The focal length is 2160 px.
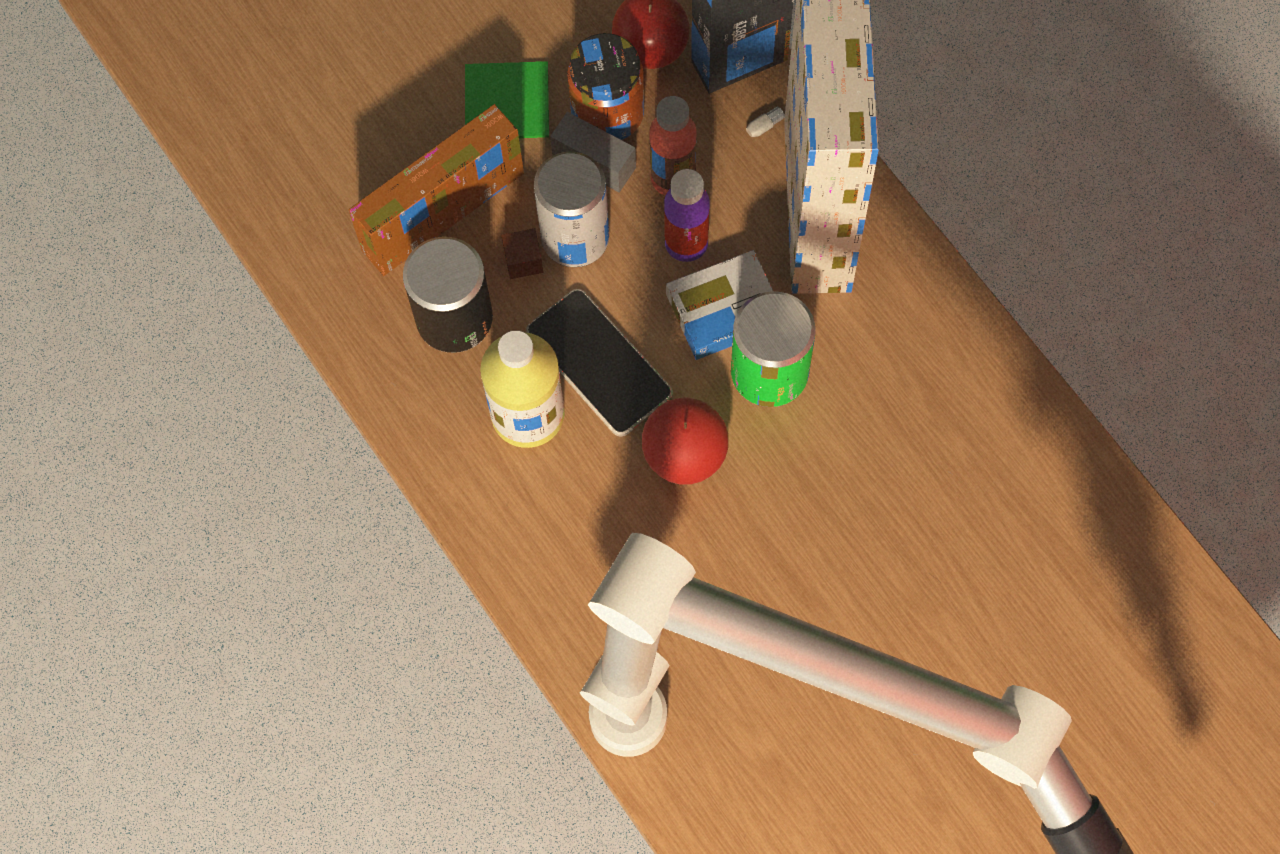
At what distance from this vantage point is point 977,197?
111.41 inches

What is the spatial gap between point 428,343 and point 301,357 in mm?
749

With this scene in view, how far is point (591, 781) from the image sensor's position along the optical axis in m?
2.577

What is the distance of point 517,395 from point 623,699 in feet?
1.005

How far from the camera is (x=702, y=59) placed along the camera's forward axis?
2.114 metres

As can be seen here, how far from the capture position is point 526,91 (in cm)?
215.1

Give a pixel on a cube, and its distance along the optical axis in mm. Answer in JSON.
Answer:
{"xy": [522, 253], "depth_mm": 2059}

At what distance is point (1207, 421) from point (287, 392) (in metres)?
1.162

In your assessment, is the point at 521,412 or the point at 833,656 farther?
the point at 521,412

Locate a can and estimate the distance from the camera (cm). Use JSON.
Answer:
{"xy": [572, 208], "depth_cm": 197.6}

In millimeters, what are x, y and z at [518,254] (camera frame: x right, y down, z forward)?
(-116, -164, 2059)

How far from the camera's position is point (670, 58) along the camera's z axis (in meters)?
2.125

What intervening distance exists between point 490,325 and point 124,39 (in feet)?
1.620

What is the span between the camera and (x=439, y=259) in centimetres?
197.4

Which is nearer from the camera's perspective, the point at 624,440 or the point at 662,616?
the point at 662,616

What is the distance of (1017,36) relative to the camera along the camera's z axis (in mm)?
2910

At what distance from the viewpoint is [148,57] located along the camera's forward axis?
7.139 ft

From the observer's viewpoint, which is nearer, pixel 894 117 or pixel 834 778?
pixel 834 778

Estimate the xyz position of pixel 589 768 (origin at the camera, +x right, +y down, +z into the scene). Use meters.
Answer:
(-0.060, 0.407, 2.582)
